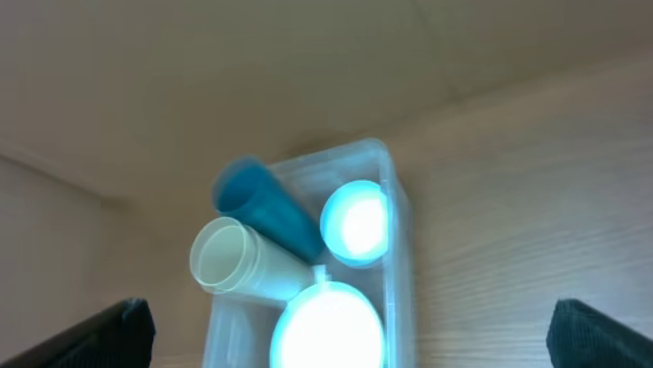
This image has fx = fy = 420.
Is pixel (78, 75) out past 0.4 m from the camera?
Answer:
yes
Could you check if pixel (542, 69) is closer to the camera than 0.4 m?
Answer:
no
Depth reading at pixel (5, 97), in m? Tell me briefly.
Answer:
0.723 m.
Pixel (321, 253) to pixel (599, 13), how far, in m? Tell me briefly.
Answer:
Around 0.547 m, point to point.
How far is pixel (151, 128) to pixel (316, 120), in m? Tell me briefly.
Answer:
Somewhere around 0.312 m.
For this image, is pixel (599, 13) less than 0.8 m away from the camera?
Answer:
yes
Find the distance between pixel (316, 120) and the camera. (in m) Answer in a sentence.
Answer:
It's 0.765 m away.
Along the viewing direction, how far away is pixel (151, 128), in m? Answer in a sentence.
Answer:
The camera is 0.796 m from pixel (151, 128).
